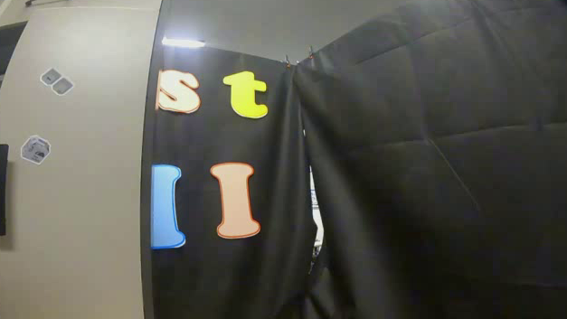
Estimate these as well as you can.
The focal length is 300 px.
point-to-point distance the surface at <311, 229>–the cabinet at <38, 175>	36.5 inches
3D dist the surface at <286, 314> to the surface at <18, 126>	41.4 inches
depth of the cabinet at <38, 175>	11.1 inches
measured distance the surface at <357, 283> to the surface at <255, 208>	17.9 inches
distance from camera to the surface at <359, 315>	29.3 inches
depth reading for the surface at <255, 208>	39.2 inches
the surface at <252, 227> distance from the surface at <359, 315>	19.5 inches
